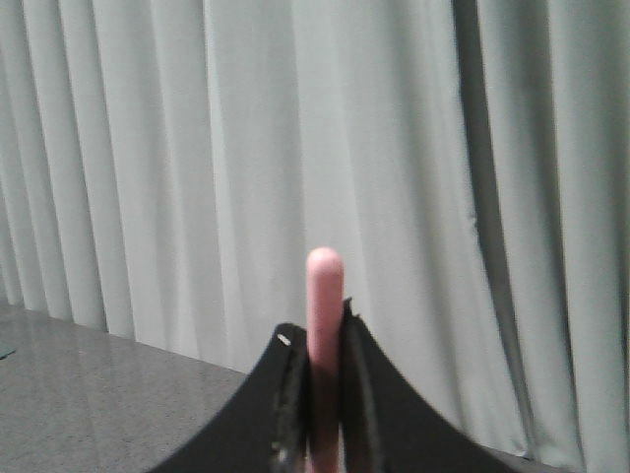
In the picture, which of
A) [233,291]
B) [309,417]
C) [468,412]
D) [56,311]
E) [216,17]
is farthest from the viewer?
[56,311]

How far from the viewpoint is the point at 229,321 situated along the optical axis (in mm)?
895

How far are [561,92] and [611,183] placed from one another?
113 mm

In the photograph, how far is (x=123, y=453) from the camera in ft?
2.267

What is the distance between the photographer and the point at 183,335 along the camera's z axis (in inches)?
39.15

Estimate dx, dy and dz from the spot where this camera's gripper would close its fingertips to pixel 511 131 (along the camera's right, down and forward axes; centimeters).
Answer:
(22.5, -13.9, 44.2)

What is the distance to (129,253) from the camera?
3.359 feet

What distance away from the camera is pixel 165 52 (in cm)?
83.1

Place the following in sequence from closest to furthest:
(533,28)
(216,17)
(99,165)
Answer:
1. (533,28)
2. (216,17)
3. (99,165)

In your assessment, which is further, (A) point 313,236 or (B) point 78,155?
(B) point 78,155

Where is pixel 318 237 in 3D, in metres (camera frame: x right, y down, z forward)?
(0.010, 0.020, 0.755)

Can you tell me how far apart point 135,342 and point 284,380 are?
109.8 centimetres

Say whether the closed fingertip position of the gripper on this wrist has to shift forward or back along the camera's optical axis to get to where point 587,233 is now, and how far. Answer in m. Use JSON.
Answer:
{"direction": "forward", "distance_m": 0.422}

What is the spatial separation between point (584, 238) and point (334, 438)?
0.536 m

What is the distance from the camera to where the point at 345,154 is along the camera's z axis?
69.4 cm

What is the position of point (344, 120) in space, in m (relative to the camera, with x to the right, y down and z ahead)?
(0.045, -0.146, 0.679)

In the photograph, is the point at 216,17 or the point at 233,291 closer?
the point at 216,17

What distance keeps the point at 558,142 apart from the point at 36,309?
1312 millimetres

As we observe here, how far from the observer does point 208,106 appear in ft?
2.702

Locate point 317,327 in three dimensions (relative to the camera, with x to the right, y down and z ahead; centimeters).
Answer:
(0.1, 2.1, 10.2)

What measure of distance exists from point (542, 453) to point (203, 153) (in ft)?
2.221

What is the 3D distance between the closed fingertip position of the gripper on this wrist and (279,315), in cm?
72.2

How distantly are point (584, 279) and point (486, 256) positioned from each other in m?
0.108

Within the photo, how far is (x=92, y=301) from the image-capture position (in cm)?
116.0

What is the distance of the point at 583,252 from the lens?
1.788 feet

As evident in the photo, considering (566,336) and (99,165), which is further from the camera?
(99,165)

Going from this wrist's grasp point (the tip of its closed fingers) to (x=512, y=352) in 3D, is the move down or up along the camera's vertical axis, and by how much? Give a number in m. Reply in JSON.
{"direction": "down", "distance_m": 0.127}
